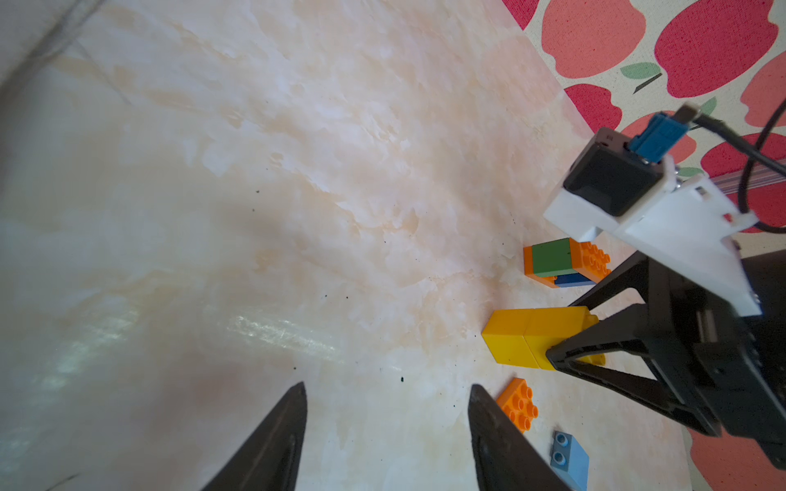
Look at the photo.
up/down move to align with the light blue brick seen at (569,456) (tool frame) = 19 centimeters down
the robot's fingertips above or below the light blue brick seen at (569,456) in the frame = Above
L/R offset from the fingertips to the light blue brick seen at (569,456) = 17 centimeters to the right
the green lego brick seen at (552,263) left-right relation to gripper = Right
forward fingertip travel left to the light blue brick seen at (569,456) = 8 centimeters
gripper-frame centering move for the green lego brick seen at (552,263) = 17 centimeters to the right / 6 centimeters down
